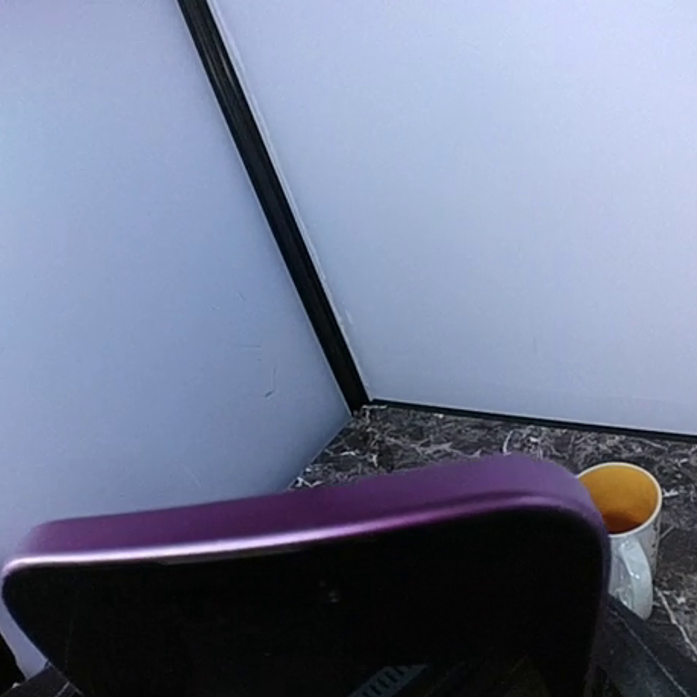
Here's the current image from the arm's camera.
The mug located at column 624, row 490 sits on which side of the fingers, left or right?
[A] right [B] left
A
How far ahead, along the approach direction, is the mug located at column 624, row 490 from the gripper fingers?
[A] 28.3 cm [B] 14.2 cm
A
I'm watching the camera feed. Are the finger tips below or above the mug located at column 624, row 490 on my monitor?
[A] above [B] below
B
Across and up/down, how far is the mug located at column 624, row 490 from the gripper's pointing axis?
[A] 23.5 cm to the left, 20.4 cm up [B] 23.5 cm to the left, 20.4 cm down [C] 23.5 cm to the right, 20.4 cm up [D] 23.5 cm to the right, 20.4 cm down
D
